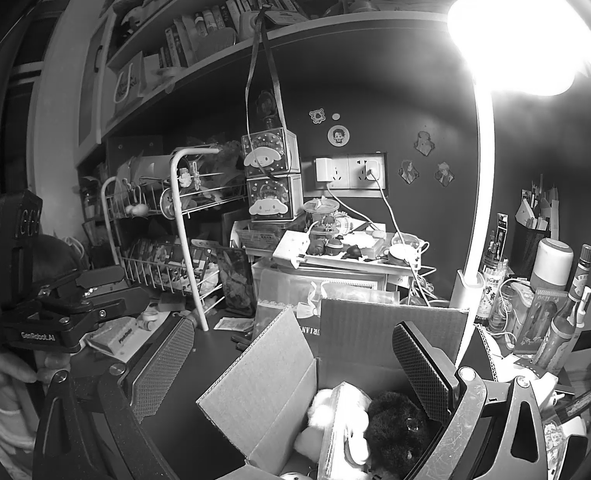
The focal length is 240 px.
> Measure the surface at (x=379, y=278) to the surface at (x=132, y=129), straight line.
74.8 centimetres
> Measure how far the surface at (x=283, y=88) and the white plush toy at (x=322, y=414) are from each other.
61.1 centimetres
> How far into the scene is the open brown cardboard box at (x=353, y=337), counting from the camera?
21.4 centimetres
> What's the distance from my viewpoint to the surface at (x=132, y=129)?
52.6 centimetres
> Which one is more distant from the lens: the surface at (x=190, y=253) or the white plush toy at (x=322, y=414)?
the surface at (x=190, y=253)
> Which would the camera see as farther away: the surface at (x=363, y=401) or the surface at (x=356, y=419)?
the surface at (x=363, y=401)
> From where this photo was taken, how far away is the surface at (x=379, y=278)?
36.3 centimetres
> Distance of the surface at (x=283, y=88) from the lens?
48.5 centimetres
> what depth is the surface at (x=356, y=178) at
52.7 centimetres
